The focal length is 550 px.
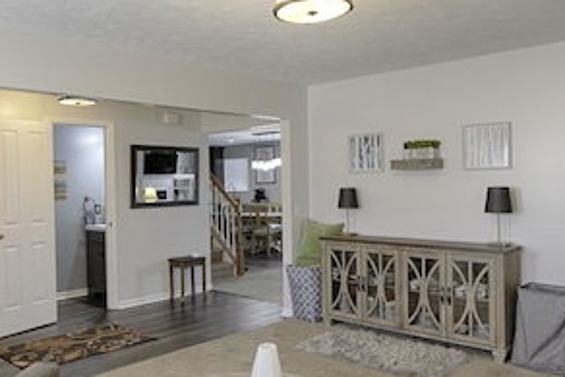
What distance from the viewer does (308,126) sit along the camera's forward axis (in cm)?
590

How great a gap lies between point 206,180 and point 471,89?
11.5 feet

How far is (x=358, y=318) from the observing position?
501cm

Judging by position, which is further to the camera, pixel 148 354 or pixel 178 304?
pixel 178 304

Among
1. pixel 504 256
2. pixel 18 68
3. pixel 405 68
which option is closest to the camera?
pixel 18 68

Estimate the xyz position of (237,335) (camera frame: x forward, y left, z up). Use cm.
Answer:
(496, 43, -134)

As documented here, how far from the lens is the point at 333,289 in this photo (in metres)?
5.24

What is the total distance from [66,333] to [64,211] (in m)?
2.12

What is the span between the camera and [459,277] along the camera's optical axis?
4487 mm

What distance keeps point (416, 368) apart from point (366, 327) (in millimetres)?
1016

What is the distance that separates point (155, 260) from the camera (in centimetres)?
644

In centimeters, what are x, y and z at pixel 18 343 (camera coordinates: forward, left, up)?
(460, 231, -135)

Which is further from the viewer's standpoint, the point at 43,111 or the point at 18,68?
the point at 43,111

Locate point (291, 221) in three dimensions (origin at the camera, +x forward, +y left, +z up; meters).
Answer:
(5.73, -0.07, -0.35)

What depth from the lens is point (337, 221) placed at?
576 cm

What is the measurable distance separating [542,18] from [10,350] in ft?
15.2

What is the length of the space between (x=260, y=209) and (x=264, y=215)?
0.67 meters

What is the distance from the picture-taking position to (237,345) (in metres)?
4.64

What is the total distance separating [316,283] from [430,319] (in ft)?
3.85

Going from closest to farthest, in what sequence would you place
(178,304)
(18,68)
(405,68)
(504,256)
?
(18,68), (504,256), (405,68), (178,304)

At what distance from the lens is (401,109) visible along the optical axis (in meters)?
5.22

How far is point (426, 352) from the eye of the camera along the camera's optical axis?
4399mm
